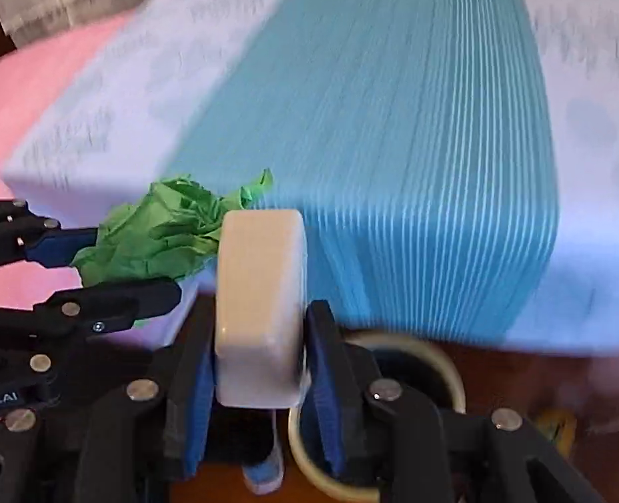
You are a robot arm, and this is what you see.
- At what distance from the camera does the spot at 263,486 appear, in cm? Format: JSON
- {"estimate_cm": 68.8}
- At what distance from the camera does the spot at 113,215 appear, in cm? Format: JSON
- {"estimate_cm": 15.3}
- At what distance from the camera does the spot at 517,403 appear, in cm? Format: JSON
- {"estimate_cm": 67.6}
- At what distance from the camera does the spot at 51,363 appear, in cm? Format: JSON
- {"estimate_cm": 10.7}
- At what distance from the camera does the spot at 160,141 appear, in cm? Format: JSON
- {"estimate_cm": 26.4}
